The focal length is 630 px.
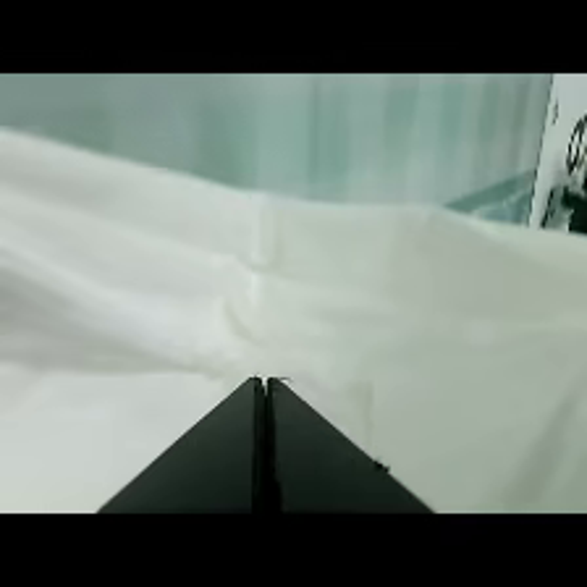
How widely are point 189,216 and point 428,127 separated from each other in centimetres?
21.4

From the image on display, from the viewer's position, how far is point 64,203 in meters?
0.199

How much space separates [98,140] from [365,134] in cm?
17.5

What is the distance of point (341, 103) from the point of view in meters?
0.307

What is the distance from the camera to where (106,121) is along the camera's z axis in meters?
0.201

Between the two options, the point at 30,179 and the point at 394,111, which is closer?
the point at 30,179

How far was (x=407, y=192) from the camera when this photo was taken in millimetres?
397

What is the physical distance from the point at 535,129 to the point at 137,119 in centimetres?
48.7

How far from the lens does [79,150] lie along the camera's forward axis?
197mm

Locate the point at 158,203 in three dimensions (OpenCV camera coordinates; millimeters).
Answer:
(-42, -37, 230)

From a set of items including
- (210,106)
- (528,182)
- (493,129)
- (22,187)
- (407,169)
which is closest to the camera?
(22,187)

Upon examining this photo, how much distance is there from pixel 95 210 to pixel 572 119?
0.637 metres

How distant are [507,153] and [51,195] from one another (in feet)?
1.462

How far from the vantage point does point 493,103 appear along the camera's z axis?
1.567ft

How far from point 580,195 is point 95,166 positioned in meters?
0.647

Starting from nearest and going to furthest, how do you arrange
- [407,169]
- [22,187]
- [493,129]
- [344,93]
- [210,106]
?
[22,187], [210,106], [344,93], [407,169], [493,129]

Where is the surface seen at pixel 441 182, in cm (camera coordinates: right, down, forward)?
(11.7, -8.5, 43.7)

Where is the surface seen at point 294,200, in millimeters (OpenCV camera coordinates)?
(10, -49, 299)

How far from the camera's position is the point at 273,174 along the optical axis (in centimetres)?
28.0

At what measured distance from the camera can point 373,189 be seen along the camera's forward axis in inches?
14.17

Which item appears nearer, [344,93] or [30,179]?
[30,179]

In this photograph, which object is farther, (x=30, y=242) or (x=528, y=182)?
(x=528, y=182)

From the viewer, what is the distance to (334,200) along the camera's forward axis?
0.328 m
